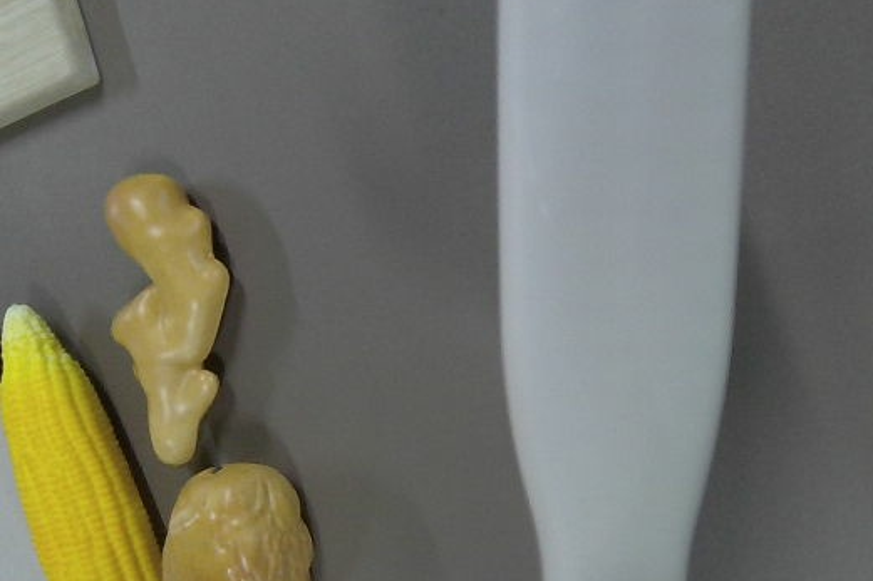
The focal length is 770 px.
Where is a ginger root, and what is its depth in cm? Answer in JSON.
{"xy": [170, 322], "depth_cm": 35.8}
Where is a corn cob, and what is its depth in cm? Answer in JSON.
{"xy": [94, 543], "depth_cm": 37.3}
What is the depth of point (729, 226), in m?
0.114
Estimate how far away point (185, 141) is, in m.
0.368
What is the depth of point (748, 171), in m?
0.298
